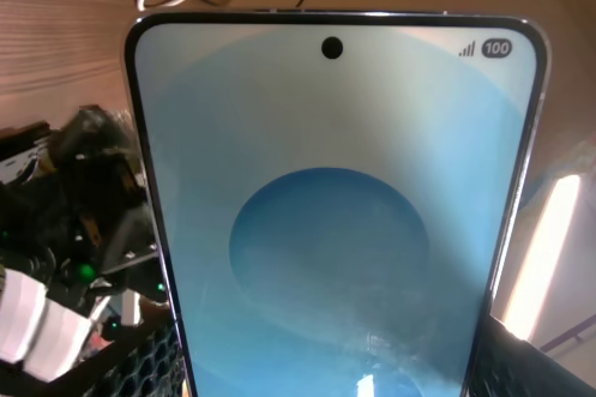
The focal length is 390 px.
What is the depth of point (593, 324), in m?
2.540
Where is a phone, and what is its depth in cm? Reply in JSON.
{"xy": [335, 124], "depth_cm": 7.0}
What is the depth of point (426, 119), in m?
0.069
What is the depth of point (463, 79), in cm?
6.6
